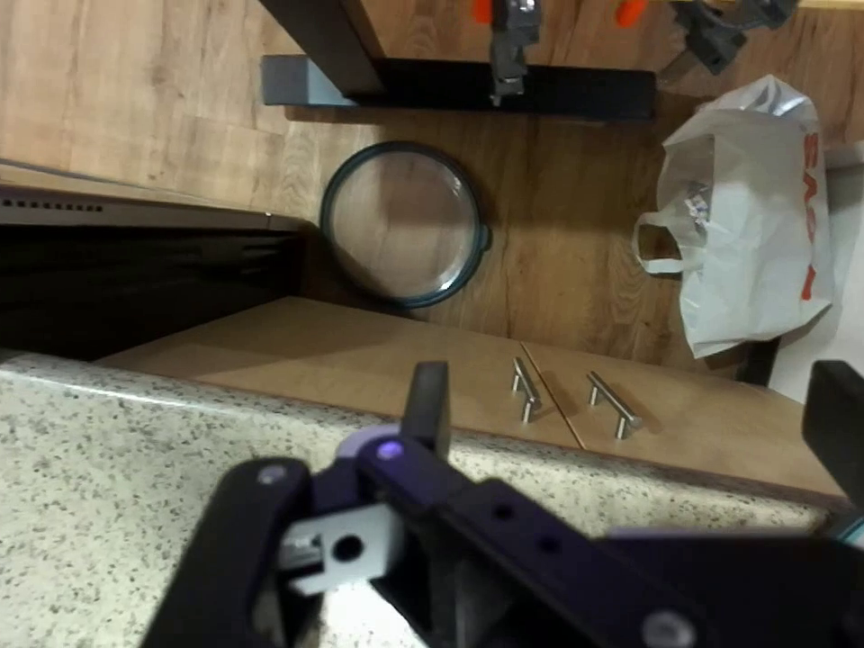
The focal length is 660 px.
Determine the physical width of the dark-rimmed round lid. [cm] 29.6
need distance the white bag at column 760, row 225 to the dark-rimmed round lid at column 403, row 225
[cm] 64.0
